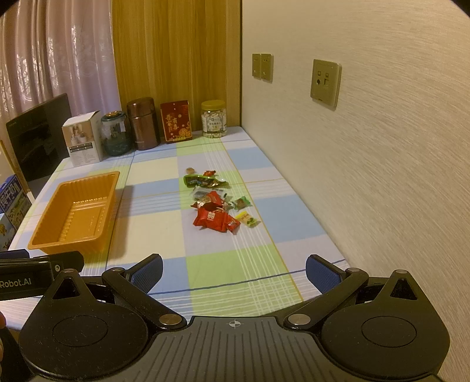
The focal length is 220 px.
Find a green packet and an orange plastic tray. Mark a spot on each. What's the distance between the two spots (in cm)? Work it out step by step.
Green packet: pixel (193, 179), depth: about 57.4 cm
Orange plastic tray: pixel (75, 218), depth: about 49.2 cm
Gap in the image plane: about 34.5 cm
Depth gap = 57.4 - 49.2 = 8.2 cm
Distance = sqrt(gap in the image plane^2 + depth gap^2) = sqrt(34.5^2 + 8.2^2) = 35.5 cm
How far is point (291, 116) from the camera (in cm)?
51.1
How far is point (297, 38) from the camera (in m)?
0.380
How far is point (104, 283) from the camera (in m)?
0.074
